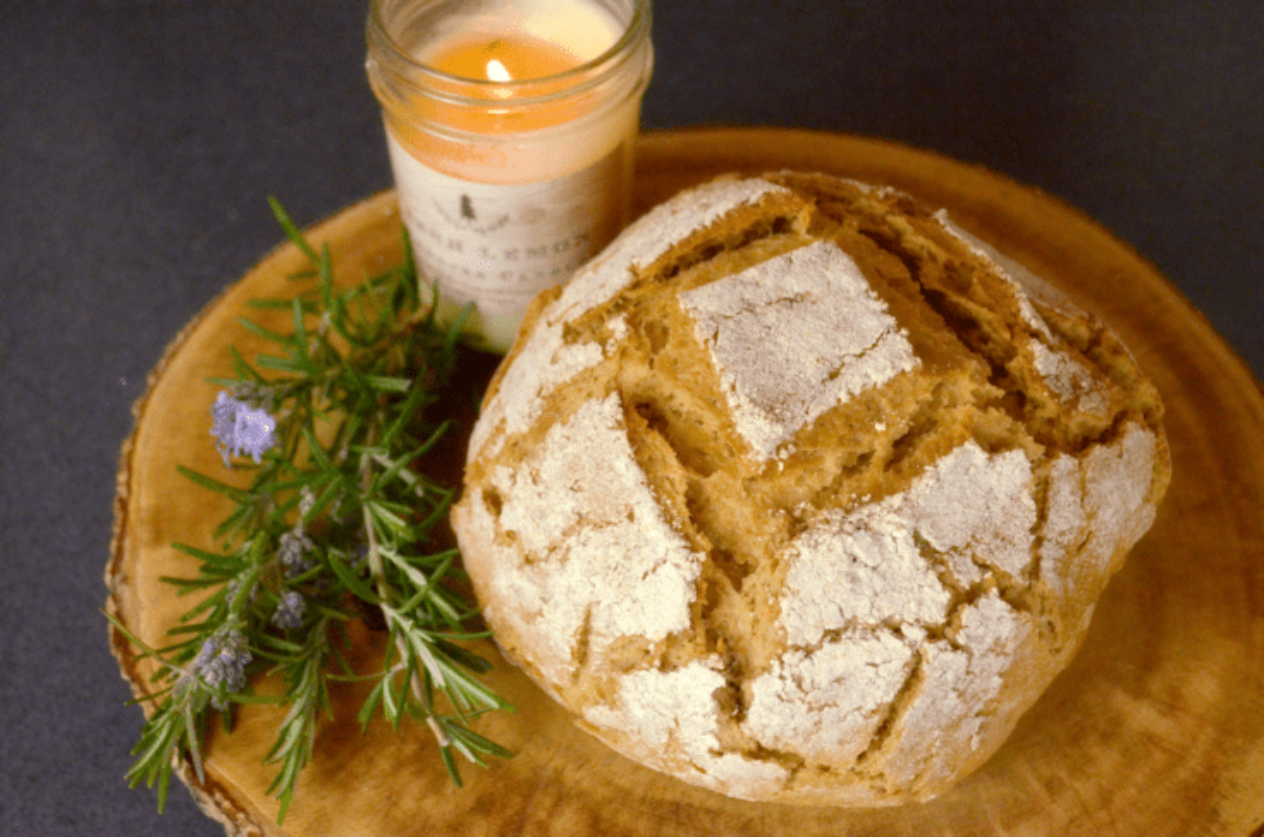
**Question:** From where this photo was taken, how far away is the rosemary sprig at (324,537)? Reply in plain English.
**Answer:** That's 0.441 meters.

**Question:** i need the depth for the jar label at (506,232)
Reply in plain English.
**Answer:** Maybe 0.461 meters.

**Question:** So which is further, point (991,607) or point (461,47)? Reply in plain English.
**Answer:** Point (461,47) is further.

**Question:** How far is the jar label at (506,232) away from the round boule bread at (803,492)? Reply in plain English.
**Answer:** About 0.124 meters apart.

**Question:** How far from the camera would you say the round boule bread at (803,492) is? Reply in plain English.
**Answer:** The round boule bread at (803,492) sits about 0.390 meters away.

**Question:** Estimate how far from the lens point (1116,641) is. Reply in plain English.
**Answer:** Estimated at 0.448 meters.

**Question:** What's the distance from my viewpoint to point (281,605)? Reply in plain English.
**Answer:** Looks like 0.421 meters.

